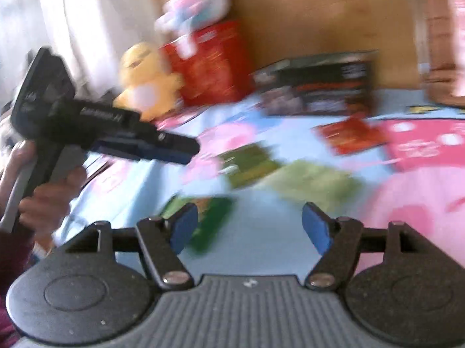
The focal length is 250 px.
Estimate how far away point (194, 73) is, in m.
0.61
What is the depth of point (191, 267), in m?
0.18
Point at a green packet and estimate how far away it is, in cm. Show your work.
Position in the image: (247, 164)
Edge pixels: (224, 173), (269, 155)
Size in pixels = sqrt((269 - 224)^2 + (173 - 155)^2) = 48 px
Actual size: about 6.0 cm
Depth = focal length * actual size / size in pixels = 250 * 6.0 / 48 = 31.2 cm
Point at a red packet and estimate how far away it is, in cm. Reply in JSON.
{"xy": [351, 136], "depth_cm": 28.2}
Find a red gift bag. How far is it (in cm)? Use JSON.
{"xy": [217, 76], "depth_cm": 58.0}
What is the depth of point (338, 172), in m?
0.22
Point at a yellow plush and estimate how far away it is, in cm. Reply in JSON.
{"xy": [151, 91], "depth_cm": 60.6}
